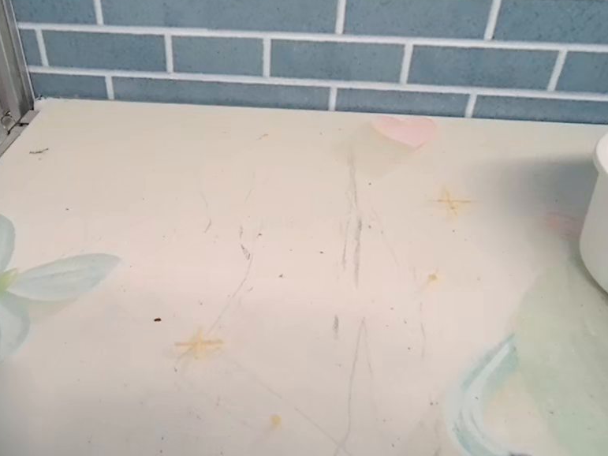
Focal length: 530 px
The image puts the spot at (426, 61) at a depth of 47.5 cm.
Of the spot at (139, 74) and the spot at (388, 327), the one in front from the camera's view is the spot at (388, 327).
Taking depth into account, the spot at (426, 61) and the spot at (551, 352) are 27.2 cm apart.
